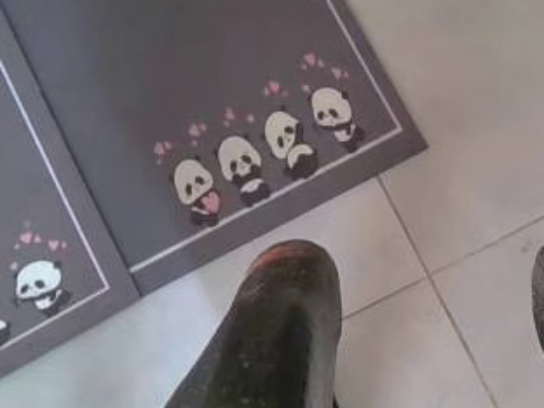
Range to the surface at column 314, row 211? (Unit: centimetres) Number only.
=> 67.4
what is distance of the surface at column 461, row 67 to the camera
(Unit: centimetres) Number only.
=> 67.1
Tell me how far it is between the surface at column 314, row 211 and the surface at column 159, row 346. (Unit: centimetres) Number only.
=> 19.6
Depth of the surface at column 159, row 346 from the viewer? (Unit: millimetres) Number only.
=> 680
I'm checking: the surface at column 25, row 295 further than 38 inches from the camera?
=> no
